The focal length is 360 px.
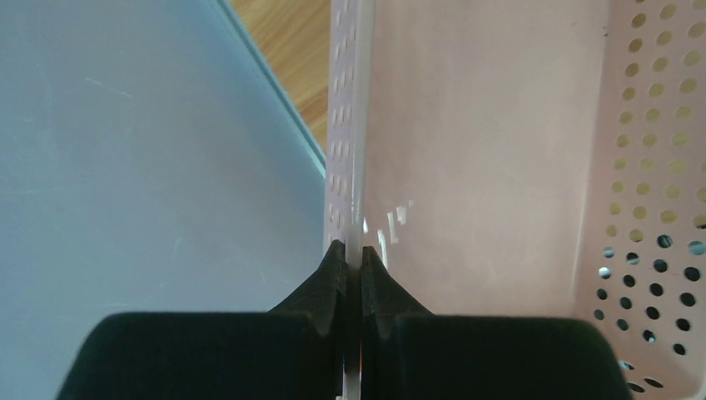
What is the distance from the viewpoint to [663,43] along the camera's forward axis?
0.673ft

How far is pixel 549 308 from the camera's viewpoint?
251 millimetres

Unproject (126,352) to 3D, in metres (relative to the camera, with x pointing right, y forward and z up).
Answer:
(-0.021, 0.032, -0.013)

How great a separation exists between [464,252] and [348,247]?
0.394 ft

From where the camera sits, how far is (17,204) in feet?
0.778

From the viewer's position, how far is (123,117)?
30.9 cm

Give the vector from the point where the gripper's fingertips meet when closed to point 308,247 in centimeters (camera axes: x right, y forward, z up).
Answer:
(-5.8, 26.6, -3.2)

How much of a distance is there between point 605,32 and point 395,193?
0.576ft

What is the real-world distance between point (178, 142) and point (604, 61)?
35.0cm

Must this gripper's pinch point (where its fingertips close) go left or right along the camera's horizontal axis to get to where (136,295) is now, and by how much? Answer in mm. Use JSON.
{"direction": "left", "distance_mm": 169}

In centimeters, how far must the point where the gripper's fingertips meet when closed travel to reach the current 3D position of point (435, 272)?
8.5

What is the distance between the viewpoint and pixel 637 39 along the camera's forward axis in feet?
0.705

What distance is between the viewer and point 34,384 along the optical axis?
21.5 centimetres

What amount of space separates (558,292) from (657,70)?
5.93 inches

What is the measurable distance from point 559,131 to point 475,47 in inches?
3.09

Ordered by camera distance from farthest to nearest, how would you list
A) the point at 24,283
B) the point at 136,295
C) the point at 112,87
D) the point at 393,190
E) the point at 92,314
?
the point at 112,87, the point at 136,295, the point at 92,314, the point at 24,283, the point at 393,190

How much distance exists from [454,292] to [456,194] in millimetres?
61

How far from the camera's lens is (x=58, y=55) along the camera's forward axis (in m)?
0.286

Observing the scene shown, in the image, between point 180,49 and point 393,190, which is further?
point 180,49

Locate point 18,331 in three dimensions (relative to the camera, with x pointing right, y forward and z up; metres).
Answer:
(-0.208, 0.217, -0.078)

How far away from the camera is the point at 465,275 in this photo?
0.734 feet

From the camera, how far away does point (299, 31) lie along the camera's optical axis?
1.195 feet

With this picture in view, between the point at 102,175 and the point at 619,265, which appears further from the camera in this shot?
the point at 102,175

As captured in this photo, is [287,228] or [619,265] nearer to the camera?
[619,265]

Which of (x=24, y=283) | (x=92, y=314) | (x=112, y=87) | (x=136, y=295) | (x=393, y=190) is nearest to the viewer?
(x=393, y=190)

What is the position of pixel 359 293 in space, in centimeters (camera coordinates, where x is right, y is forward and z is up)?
(0.0, 9.1, -2.3)

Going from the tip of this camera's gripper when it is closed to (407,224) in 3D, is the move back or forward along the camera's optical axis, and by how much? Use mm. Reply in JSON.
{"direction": "forward", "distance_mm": 57}
